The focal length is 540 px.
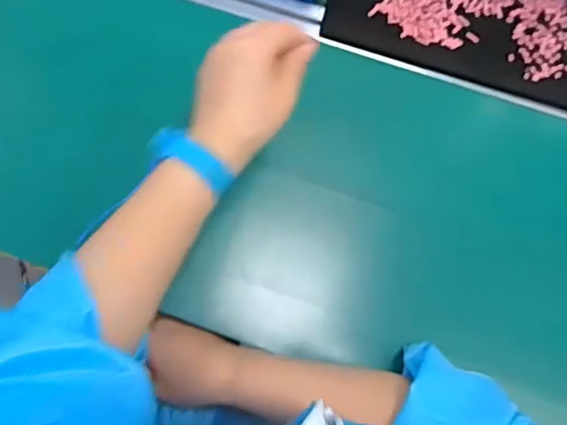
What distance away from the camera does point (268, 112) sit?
15.74 inches

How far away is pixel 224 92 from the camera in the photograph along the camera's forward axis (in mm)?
397

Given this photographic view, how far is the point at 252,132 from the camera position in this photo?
39.3cm

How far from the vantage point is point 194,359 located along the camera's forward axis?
1.439 ft

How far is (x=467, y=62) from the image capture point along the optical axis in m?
0.559

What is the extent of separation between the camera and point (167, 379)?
42.9cm

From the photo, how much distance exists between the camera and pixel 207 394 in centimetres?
43.0

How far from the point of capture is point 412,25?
0.555 meters

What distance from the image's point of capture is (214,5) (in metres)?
0.558
